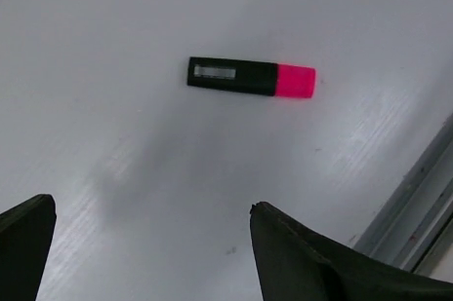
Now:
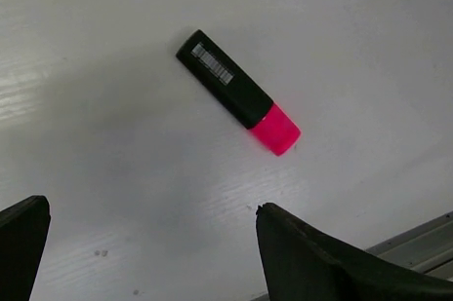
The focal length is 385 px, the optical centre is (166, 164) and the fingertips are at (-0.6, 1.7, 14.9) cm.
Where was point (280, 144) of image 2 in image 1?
[306, 88]
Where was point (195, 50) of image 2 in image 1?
[196, 71]
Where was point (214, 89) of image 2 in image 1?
[228, 87]
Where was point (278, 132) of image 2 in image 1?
[298, 81]
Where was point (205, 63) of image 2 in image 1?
[209, 75]
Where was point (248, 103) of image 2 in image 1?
[259, 78]
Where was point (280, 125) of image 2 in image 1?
[295, 75]
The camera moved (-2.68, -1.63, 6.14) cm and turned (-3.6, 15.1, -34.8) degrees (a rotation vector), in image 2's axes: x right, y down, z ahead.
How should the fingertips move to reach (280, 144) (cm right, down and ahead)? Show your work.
Match in image 1: (306, 88)
Lens distortion: small
Without the rotation = (306, 88) rotated by (3.6, -15.1, 34.8) degrees = (229, 130)
Shift in x = 229 - 280 = -51 px
Pixels from centre = 229 - 166 = 63 px
Depth = (focal length * move right - pixels from centre * move ahead) / shift = (385 * (-2.68) - 63 * 6.14) / (-51) = (-1031.8 - 386.82) / (-51) = -1418.62 / (-51) = 27.8 cm
Right of the camera = (x - centre x) * depth / focal length = (280 - 166) * 27.8 / 385 = 8.2 cm
Down from the camera = (y - centre y) * depth / focal length = (144 - 164) * 27.8 / 385 = -1.4 cm
From the fingertips = (right, down, depth) - fingertips = (8.2, -1.4, 27.8) - (-0.6, 1.7, 14.9) = (8.8, -3.1, 12.9) cm
If I closed now, would that point be between the fingertips? no
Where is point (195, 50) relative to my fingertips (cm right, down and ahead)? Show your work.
Match in image 1: (196, 71)
Lens distortion: small
Without the rotation = (196, 71) rotated by (3.6, -15.1, 34.8) degrees = (156, 51)
Shift in x = 156 - 195 = -39 px
Pixels from centre = 156 - 166 = -10 px
Depth = (focal length * move right - pixels from centre * move ahead) / shift = (385 * (-2.68) - (-10) * 6.14) / (-39) = (-1031.8 - (-61.4)) / (-39) = -970.4 / (-39) = 24.9 cm
Right of the camera = (x - centre x) * depth / focal length = (195 - 166) * 24.9 / 385 = 1.9 cm
Down from the camera = (y - centre y) * depth / focal length = (50 - 164) * 24.9 / 385 = -7.4 cm
From the fingertips = (right, down, depth) - fingertips = (1.9, -7.4, 24.9) - (-0.6, 1.7, 14.9) = (2.5, -9.1, 10.0) cm
If I closed now, would that point be between the fingertips? no
